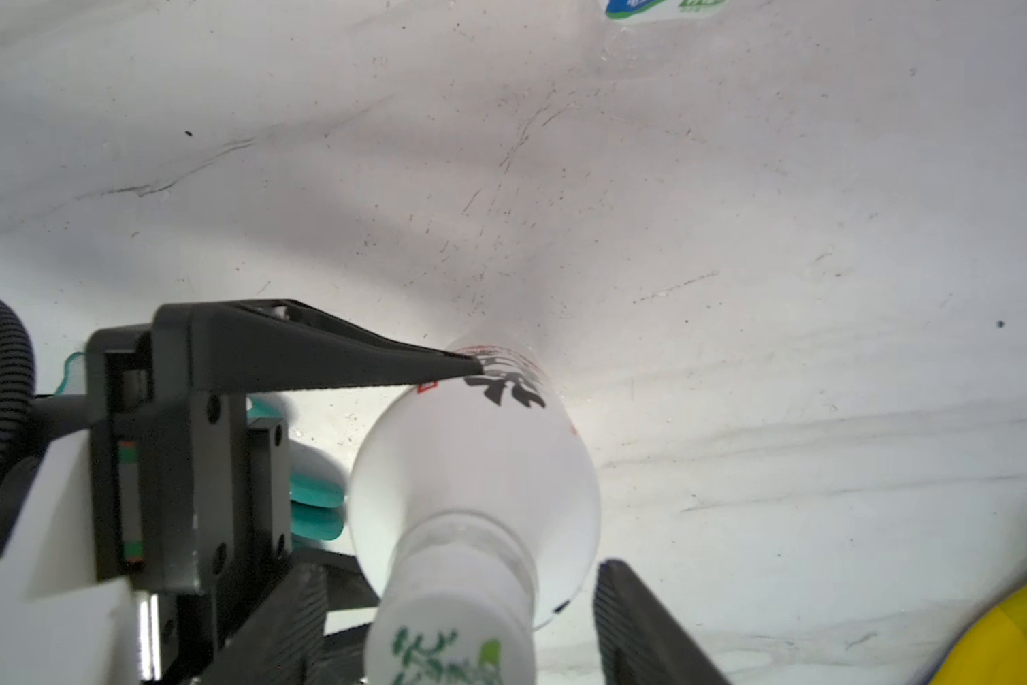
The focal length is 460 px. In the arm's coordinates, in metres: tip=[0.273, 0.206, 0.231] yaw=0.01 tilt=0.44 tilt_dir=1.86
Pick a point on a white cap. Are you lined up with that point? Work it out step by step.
White cap: at (451, 647)
Spot straight below the gripper: (458, 589)
Gap right in the image ~ 0.001 m
Gap up in the image ~ 0.001 m
Image right, in the arm's axes = (cos(yaw), sin(yaw)) = (cos(0.01), sin(0.01)) = (1.000, 0.010)
Image up, in the arm's axes = (-sin(yaw), cos(yaw)) = (-0.010, 1.000)
Move = gap right * image right + gap up * image up = 0.001 * (1.000, 0.010) + 0.001 * (-0.010, 1.000) = (0.001, 0.001) m
Target = tip + move = (0.273, 0.206) + (0.001, 0.001) = (0.274, 0.207) m
Distance to move = sqrt(0.001**2 + 0.001**2) = 0.001 m
Lined up (within 0.02 m)? 0.001 < 0.02, so yes
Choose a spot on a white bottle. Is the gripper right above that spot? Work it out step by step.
White bottle: at (474, 485)
Spot straight below the gripper: (458, 589)
Gap right in the image ~ 0.001 m
Gap up in the image ~ 0.015 m
Image right, in the arm's axes = (cos(yaw), sin(yaw)) = (cos(0.01), sin(0.01)) = (1.000, 0.010)
Image up, in the arm's axes = (-sin(yaw), cos(yaw)) = (-0.010, 1.000)
Move = gap right * image right + gap up * image up = 0.001 * (1.000, 0.010) + 0.015 * (-0.010, 1.000) = (0.001, 0.015) m
Target = tip + move = (0.273, 0.206) + (0.001, 0.015) = (0.274, 0.221) m
Distance to move = sqrt(0.001**2 + 0.015**2) = 0.015 m
Lined up (within 0.02 m)? 0.015 < 0.02, so yes
